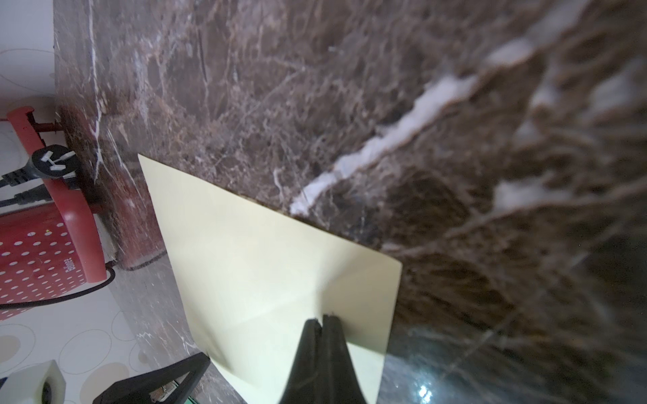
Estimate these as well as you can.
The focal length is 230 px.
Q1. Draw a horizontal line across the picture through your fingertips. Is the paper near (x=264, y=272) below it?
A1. No.

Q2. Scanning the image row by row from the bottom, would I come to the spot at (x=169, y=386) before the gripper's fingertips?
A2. Yes.

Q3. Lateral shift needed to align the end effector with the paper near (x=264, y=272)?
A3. Left 1.2 inches.

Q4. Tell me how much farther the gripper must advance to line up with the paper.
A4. About 1.0 inches.

